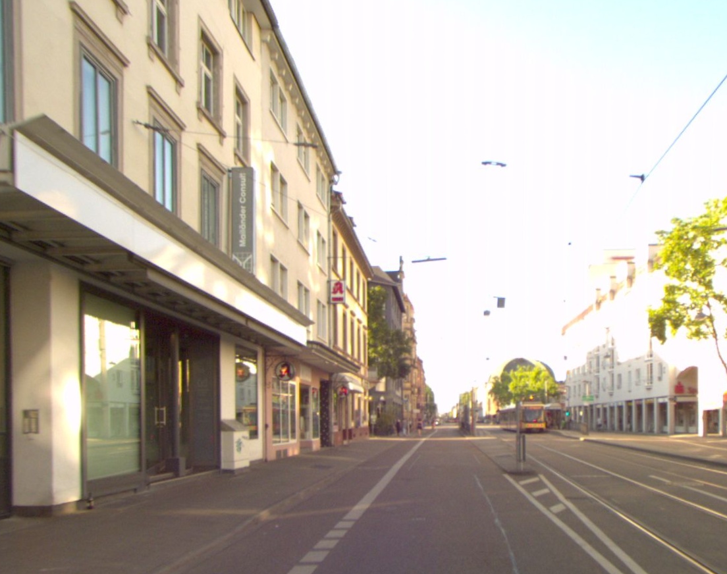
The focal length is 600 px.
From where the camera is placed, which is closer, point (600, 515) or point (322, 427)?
point (600, 515)

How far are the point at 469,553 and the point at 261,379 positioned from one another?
34.1 feet

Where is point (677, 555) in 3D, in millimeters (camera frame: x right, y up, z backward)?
(5120, -4271, -8662)

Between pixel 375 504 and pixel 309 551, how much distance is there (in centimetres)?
406

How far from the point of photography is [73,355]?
929 cm

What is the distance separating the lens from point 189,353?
1841 centimetres

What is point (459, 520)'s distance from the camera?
12.4m

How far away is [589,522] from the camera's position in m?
12.1

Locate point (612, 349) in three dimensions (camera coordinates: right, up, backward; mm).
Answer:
(30105, -7319, -70001)

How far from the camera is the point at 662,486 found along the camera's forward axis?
66.5 ft

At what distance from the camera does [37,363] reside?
875 cm

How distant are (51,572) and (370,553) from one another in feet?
11.7

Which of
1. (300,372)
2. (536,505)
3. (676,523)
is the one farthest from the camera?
(300,372)

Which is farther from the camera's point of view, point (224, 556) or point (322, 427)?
point (322, 427)

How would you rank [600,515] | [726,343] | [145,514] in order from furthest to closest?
1. [726,343]
2. [600,515]
3. [145,514]

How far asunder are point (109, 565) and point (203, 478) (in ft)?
24.5

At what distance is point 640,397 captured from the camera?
58868 millimetres

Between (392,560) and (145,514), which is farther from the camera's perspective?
(145,514)

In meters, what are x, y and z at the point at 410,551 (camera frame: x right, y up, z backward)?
(0.79, -4.37, -9.31)

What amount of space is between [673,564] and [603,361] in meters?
71.3

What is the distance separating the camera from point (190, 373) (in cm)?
1471

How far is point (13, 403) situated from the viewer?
867cm

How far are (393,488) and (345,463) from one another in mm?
6749
